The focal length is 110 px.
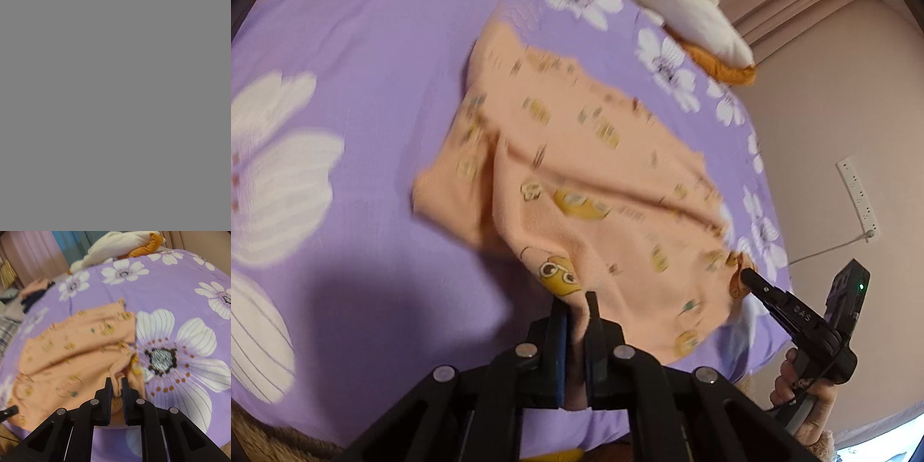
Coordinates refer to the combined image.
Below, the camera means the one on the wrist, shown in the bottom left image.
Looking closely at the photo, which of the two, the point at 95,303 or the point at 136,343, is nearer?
the point at 136,343

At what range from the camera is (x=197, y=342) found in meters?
0.14

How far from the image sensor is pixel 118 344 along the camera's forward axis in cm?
18.0

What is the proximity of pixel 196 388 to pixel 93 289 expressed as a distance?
0.50m

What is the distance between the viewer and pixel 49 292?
1.955ft

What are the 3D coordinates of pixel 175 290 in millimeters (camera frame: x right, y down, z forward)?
(175, -168, 255)

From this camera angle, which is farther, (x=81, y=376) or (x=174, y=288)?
(x=174, y=288)

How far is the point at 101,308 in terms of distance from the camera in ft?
0.94

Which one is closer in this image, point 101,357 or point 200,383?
point 200,383

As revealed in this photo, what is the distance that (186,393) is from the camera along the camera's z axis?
4.11 inches

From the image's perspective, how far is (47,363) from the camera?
0.673 feet

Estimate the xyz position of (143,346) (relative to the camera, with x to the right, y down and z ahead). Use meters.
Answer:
(0.045, -0.001, 0.172)

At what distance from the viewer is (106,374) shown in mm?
155

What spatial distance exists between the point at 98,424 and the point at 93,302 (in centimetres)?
35.6

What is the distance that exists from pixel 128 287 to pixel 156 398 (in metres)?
0.35

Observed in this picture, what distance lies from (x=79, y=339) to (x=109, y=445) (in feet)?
0.61

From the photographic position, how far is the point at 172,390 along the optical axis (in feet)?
0.37
